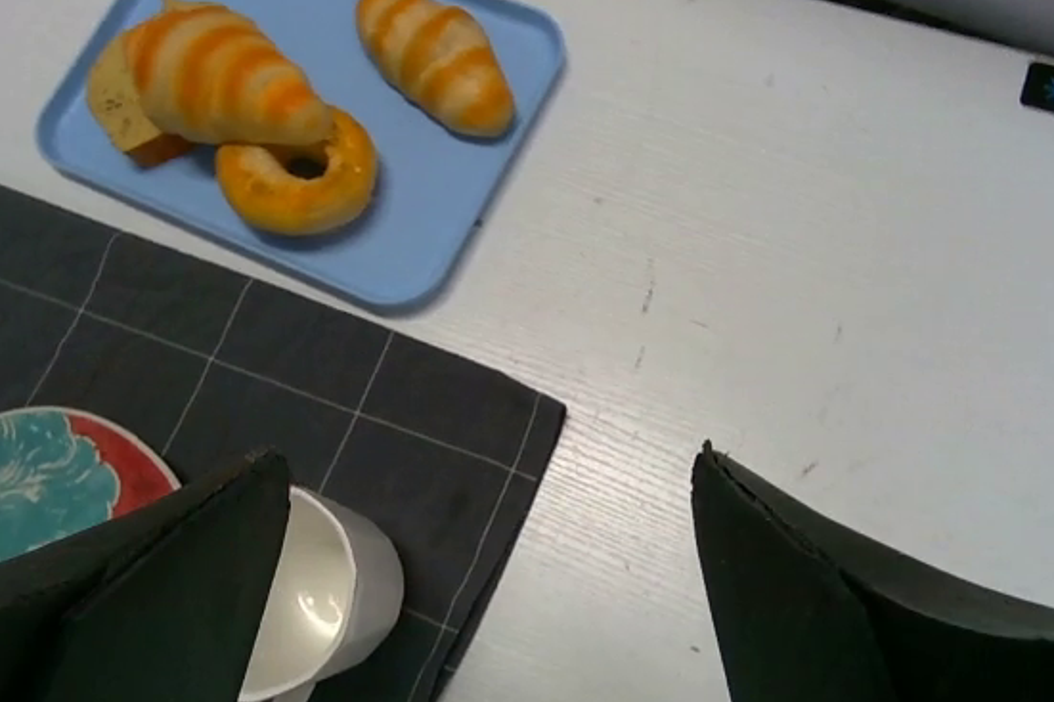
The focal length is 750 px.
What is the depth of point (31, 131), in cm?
49.7
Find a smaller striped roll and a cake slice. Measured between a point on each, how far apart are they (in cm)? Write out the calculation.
Smaller striped roll: at (435, 60), depth ≈ 43.9 cm
Cake slice: at (115, 106), depth ≈ 46.6 cm
Gap across the image ≈ 20.5 cm
Depth gap = 46.6 - 43.9 = 2.7 cm
Straight-line distance = sqrt(gap across the image^2 + depth gap^2) = sqrt(20.5^2 + 2.7^2) = 20.7 cm
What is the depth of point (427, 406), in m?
0.414
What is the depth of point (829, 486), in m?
0.382
